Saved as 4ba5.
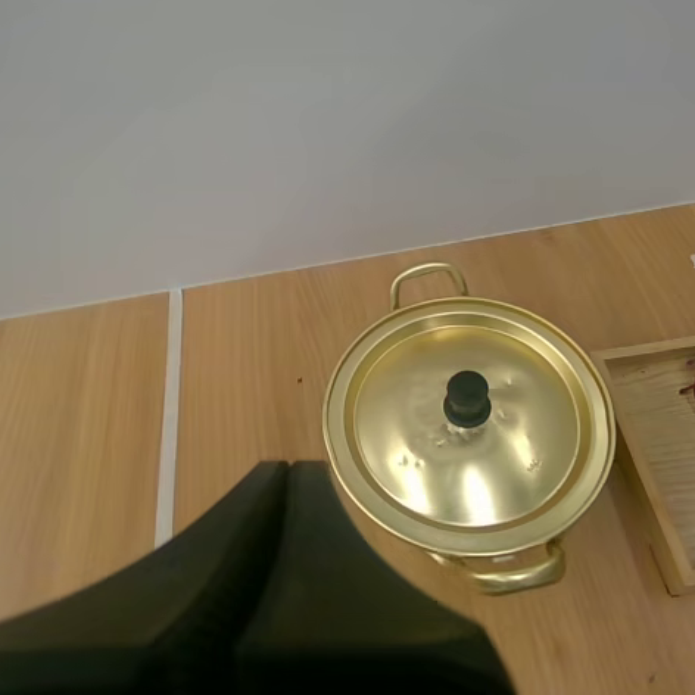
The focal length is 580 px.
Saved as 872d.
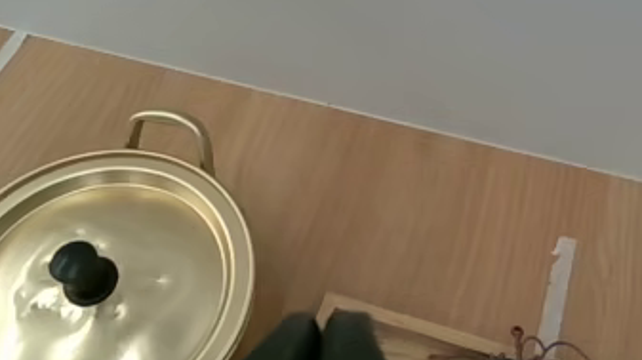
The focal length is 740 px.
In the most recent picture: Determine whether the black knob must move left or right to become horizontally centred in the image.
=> right
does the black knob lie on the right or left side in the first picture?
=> right
